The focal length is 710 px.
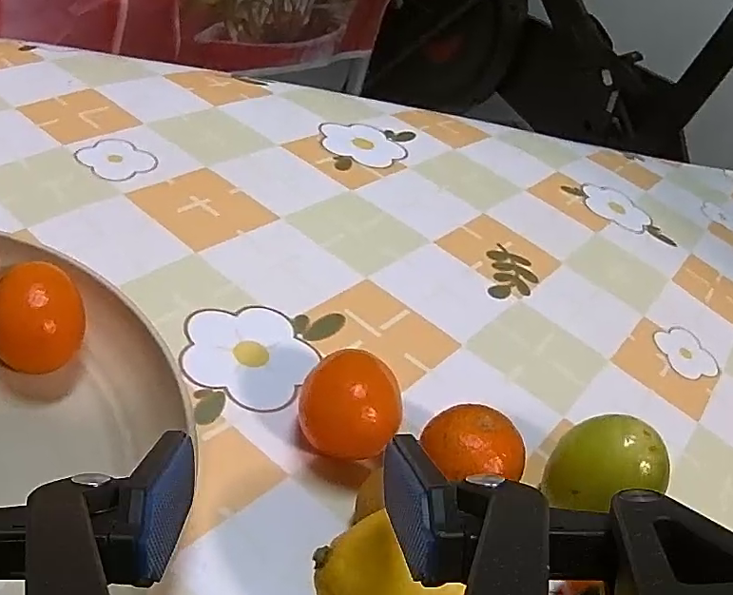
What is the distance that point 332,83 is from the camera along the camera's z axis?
1356 mm

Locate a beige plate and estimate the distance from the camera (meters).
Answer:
(129,324), 0.237 meters

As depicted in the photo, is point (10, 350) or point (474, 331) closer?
point (10, 350)

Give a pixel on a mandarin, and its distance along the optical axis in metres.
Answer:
[36,316], 0.217 metres

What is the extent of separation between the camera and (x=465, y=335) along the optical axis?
0.32 meters

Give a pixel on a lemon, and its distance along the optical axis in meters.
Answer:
(386,590), 0.167 meters

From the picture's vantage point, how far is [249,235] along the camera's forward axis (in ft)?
1.11

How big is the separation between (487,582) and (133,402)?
176mm

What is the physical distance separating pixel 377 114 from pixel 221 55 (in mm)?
703

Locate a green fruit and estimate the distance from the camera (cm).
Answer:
(607, 462), 23.0 cm

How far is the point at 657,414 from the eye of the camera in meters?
0.32

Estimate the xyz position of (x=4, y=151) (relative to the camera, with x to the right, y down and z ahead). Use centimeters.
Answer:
(-18.9, -7.7, 33.5)

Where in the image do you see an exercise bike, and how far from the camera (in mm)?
[555, 7], 1220 mm

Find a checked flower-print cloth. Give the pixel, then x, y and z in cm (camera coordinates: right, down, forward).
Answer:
[395, 229], at (1.6, -3.6, 37.6)

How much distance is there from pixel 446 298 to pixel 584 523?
9.52 inches

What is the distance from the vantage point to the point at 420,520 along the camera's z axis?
0.12 meters

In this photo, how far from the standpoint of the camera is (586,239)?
1.391 ft

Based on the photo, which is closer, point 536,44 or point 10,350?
point 10,350

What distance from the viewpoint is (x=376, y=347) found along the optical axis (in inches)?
11.90

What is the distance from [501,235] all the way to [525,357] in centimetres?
10.0

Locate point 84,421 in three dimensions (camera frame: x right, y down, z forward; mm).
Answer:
(-94, 42, 224)

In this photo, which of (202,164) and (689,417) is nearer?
(689,417)

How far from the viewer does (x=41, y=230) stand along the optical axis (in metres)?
0.30
